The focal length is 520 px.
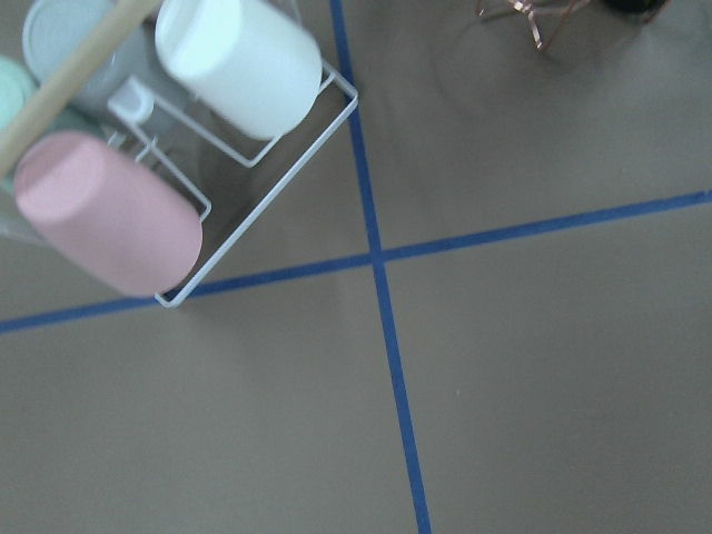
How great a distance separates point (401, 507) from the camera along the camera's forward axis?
0.405 meters

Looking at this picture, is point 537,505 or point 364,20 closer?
point 537,505

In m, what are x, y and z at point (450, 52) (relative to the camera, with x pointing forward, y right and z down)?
(0.432, 0.078, -0.182)

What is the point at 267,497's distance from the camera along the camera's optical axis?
411mm

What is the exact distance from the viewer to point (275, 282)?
1.396 feet

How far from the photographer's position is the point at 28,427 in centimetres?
42.6

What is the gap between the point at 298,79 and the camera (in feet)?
1.059

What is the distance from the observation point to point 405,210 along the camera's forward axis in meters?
0.425

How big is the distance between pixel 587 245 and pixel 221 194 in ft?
0.990

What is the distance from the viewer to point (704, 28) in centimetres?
42.3

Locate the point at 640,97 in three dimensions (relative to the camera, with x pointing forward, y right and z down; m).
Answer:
(0.421, 0.232, -0.141)

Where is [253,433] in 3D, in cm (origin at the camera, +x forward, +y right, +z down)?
(41.6, -8.3, 13.1)

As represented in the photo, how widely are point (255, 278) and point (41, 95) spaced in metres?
0.202

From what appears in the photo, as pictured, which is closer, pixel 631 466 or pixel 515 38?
pixel 631 466

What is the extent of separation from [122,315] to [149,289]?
95 millimetres

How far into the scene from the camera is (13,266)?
0.438 m

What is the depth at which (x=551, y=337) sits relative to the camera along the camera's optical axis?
41.0 cm

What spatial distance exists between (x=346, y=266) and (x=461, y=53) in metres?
0.202

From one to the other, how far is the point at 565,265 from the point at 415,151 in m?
0.152

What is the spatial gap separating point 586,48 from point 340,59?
20.4 cm
